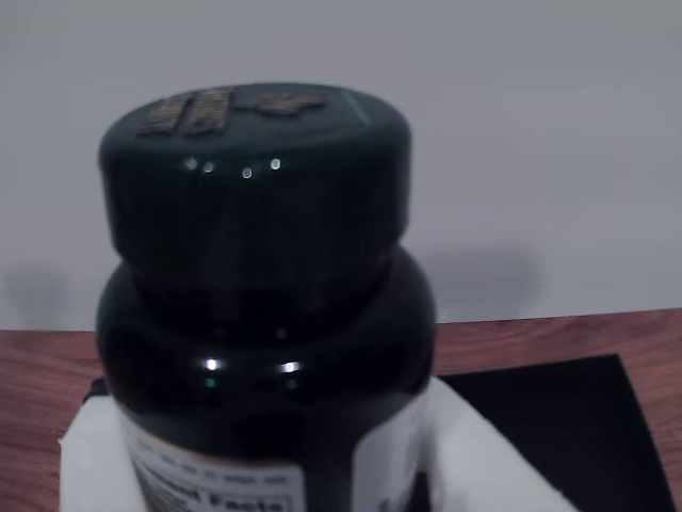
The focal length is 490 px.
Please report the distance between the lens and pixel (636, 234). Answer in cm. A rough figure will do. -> about 36 centimeters
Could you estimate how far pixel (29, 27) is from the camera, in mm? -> about 270 millimeters
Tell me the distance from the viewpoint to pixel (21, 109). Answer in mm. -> about 308 millimeters
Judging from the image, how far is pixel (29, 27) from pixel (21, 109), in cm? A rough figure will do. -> about 7 centimeters
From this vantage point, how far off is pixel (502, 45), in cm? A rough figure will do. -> about 29 centimeters
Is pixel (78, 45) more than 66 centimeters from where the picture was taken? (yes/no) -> no
